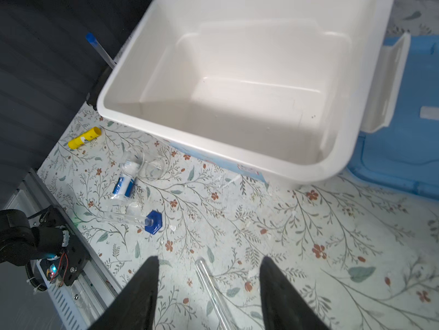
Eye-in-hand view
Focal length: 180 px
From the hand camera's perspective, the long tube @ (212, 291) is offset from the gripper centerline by 222 millimeters down.
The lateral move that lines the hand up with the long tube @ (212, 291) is 7 millimeters right.
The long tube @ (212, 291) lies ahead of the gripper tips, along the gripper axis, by 116 millimeters.
